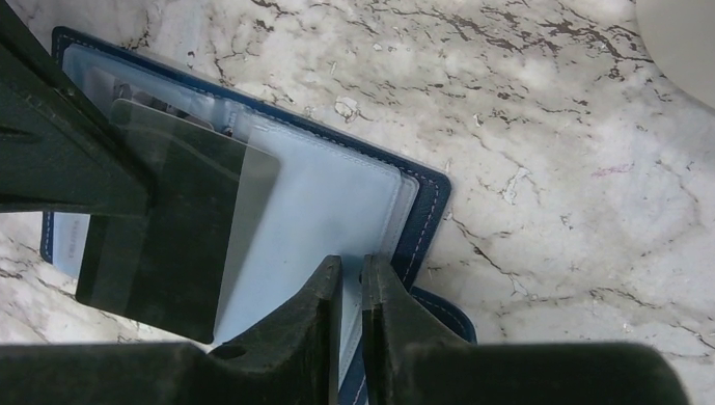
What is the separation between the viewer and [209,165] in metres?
0.16

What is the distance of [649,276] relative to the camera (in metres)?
0.13

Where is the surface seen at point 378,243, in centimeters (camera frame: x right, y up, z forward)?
(0.7, -1.4, 15.1)

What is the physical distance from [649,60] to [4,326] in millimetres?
307

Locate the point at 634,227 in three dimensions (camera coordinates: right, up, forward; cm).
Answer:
(8.1, -0.7, 12.7)

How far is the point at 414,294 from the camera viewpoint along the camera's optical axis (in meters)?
0.15

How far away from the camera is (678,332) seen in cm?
13.0

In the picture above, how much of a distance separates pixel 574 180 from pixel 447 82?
0.05 m

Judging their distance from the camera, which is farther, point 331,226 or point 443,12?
point 331,226

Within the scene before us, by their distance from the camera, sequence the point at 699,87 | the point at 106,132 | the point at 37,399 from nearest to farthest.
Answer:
the point at 37,399
the point at 699,87
the point at 106,132

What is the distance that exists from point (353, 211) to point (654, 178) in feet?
0.29

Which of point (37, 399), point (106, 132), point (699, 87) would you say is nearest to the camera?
point (37, 399)

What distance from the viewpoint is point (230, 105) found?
15.9 cm

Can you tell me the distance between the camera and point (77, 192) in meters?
0.14

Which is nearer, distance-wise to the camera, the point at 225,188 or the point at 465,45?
the point at 465,45

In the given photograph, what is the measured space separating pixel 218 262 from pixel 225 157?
0.128ft

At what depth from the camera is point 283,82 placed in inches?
6.01

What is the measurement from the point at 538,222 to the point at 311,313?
8.0cm

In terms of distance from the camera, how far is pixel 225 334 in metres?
0.17

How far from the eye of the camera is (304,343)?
0.253 feet

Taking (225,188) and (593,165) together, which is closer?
(593,165)

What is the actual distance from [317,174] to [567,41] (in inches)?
3.35

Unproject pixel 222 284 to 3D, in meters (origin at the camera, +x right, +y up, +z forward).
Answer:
(-0.050, -0.030, 0.168)
